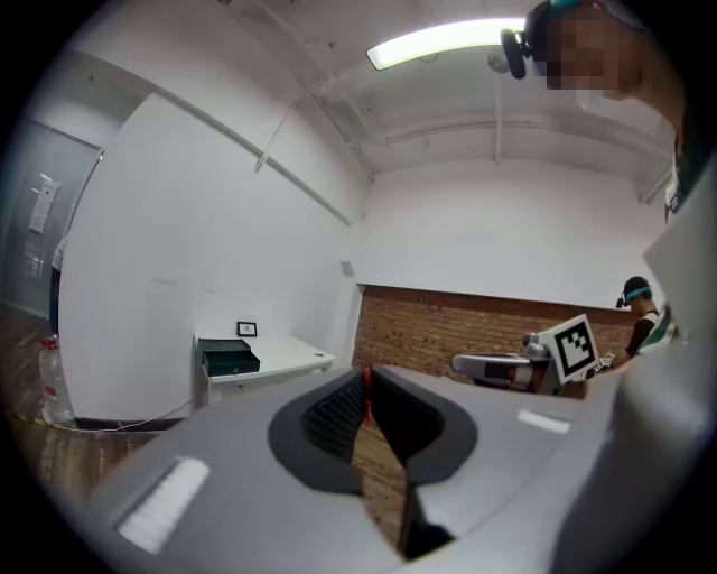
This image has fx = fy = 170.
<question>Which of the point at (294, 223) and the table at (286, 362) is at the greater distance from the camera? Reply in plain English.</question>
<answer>Of the point at (294, 223) and the table at (286, 362), the one sitting further away is the point at (294, 223).</answer>
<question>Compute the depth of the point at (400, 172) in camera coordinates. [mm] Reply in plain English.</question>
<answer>The z-distance from the camera to the point at (400, 172) is 2027 mm.</answer>
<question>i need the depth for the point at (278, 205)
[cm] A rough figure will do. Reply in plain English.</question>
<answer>From the lens, the point at (278, 205) is about 122 cm away.</answer>
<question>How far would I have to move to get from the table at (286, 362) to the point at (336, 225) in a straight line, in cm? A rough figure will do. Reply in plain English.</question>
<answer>The actual distance between the table at (286, 362) and the point at (336, 225) is close to 149 cm.</answer>
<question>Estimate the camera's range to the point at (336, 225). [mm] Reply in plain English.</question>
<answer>The point at (336, 225) is at a depth of 1838 mm.</answer>
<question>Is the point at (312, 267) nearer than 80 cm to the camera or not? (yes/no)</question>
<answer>No.</answer>
